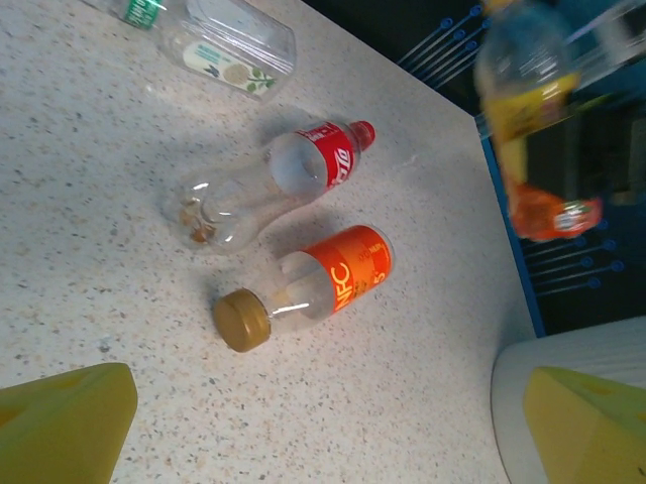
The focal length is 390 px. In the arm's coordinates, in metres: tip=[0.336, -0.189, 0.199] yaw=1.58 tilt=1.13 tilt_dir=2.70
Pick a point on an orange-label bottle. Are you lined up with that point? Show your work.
Orange-label bottle: pixel (328, 282)
Spot straight below the gripper: (100, 416)
Offset right in the image ≈ 0.115 m
Offset up in the image ≈ 0.093 m
Image right, in the arm's axes = (cos(yaw), sin(yaw)) = (cos(1.58), sin(1.58)) = (-0.009, 1.000)
Image up, in the arm's axes = (-sin(yaw), cos(yaw)) = (-1.000, -0.009)
Move = offset right × image right + offset up × image up = 0.115 × (-0.009, 1.000) + 0.093 × (-1.000, -0.009) = (-0.094, 0.114) m
Goal = tip + move = (0.336, -0.189) + (-0.094, 0.114) = (0.242, -0.075) m
Distance to move = √((-0.094)² + 0.114²) = 0.148 m
Lined up (within 0.02 m)? 0.148 ≥ 0.02, so no
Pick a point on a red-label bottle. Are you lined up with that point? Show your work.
Red-label bottle: pixel (273, 187)
Spot straight below the gripper: (100, 416)
Offset right in the image ≈ 0.062 m
Offset up in the image ≈ 0.154 m
Image right, in the arm's axes = (cos(yaw), sin(yaw)) = (cos(1.58), sin(1.58)) = (-0.009, 1.000)
Image up, in the arm's axes = (-sin(yaw), cos(yaw)) = (-1.000, -0.009)
Move = offset right × image right + offset up × image up = 0.062 × (-0.009, 1.000) + 0.154 × (-1.000, -0.009) = (-0.155, 0.061) m
Goal = tip + move = (0.336, -0.189) + (-0.155, 0.061) = (0.181, -0.128) m
Distance to move = √((-0.155)² + 0.061²) = 0.167 m
Lined up (within 0.02 m)? 0.167 ≥ 0.02, so no
